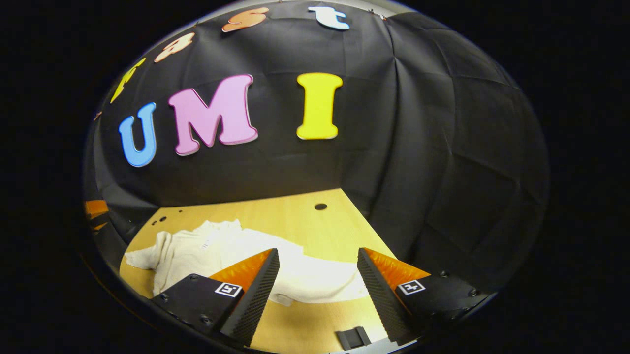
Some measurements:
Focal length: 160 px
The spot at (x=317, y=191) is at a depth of 76 centimetres.
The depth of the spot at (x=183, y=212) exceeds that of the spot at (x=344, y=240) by 17 centimetres.
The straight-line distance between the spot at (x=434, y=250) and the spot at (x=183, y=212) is 125 centimetres.
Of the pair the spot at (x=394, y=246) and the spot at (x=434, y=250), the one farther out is the spot at (x=394, y=246).
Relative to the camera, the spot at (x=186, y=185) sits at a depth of 57 centimetres.
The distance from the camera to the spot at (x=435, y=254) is 47 centimetres.
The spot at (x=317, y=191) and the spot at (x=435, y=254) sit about 67 centimetres from each other.
